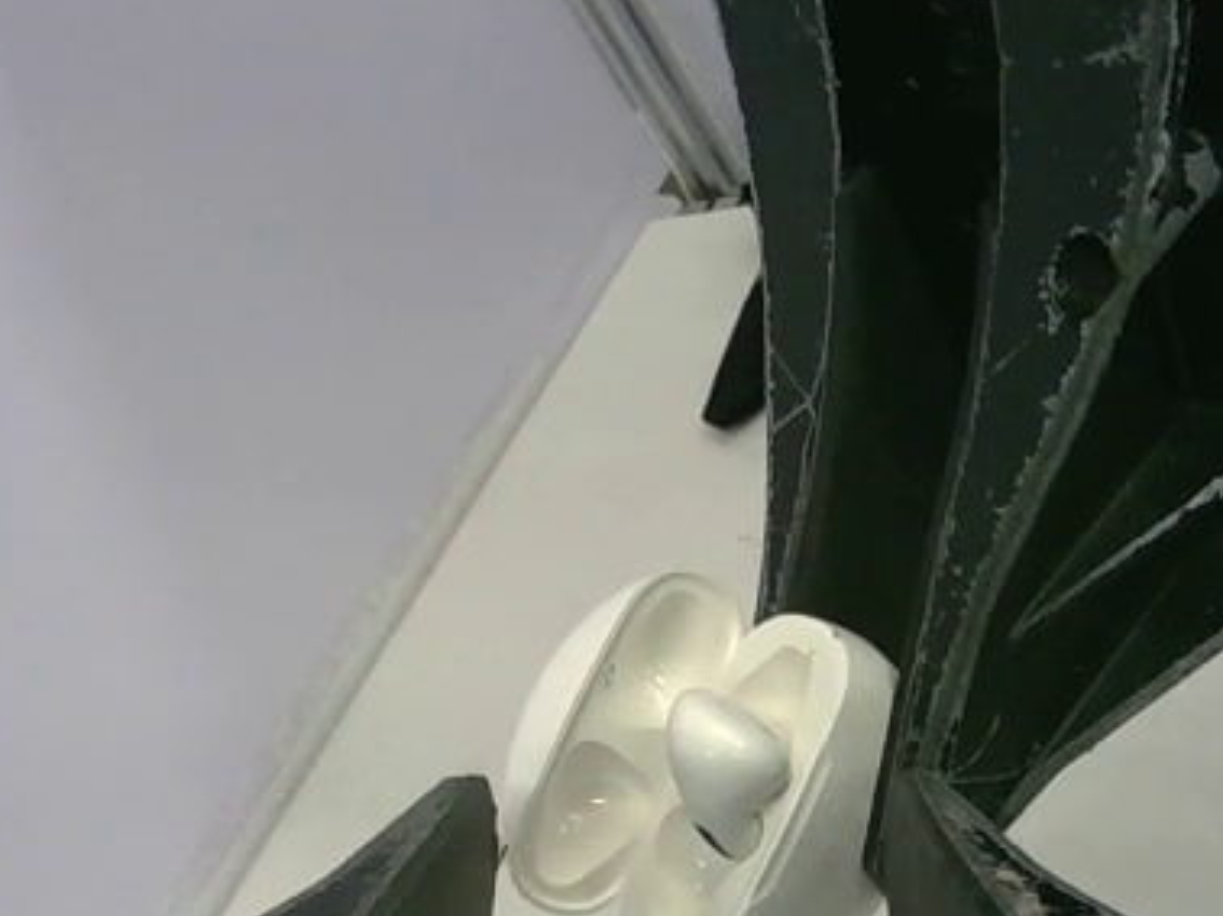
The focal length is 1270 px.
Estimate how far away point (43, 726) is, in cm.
61.8
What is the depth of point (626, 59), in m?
0.86
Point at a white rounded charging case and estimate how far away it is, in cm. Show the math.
Location: (697, 752)
Edge pixels: (523, 724), (863, 840)
Span in pixels = sqrt((863 - 523)^2 + (840 - 724)^2) = 359 px
Actual span ≈ 4.4 cm
Depth = focal length * actual span / span in pixels = 1270 * 4.4 / 359 = 15.6 cm
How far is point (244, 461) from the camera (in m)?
0.69
